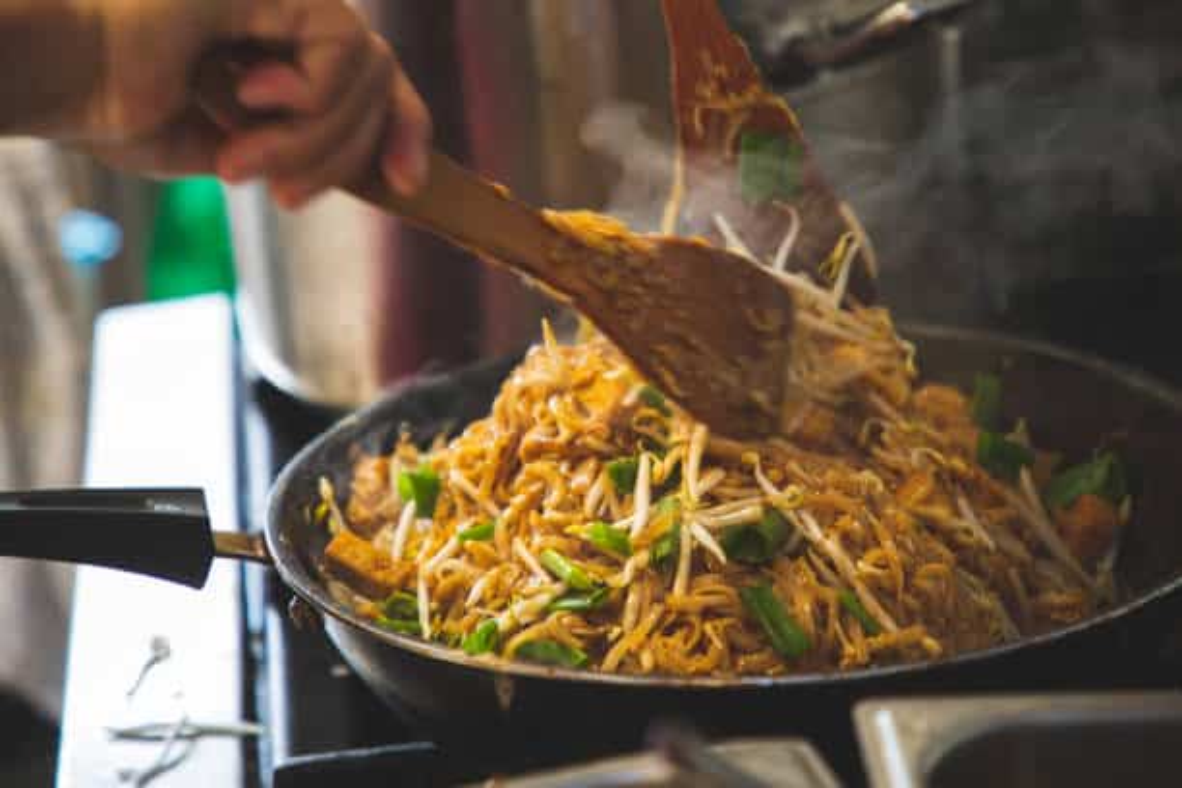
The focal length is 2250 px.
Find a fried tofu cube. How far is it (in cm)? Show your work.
Position in the image: (364, 566)
Opposite edges: (327, 547), (400, 586)
Size in the image = √((400 - 327)² + (586 - 547)²) = 83 px
Real size ≈ 2.7 cm
Depth = focal length · real size / size in the image = 2250 · 2.7 / 83 = 73.2 cm
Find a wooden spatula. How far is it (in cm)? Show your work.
Position in the image: (609, 282)
Opposite edges: (203, 74), (783, 375)
Size in the image = √((783 - 203)² + (375 - 74)²) = 653 px
Real size ≈ 20.9 cm
Depth = focal length · real size / size in the image = 2250 · 20.9 / 653 = 72.0 cm
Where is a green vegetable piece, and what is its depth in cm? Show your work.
Position in the image: (775, 620)
Opposite edges: (748, 588), (802, 653)
Size in the image = √((802 - 748)² + (653 - 588)²) = 85 px
Real size ≈ 2.5 cm
Depth = focal length · real size / size in the image = 2250 · 2.5 / 85 = 66.2 cm
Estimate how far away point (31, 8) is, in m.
0.590
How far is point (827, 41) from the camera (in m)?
0.833
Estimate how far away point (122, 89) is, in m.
0.607
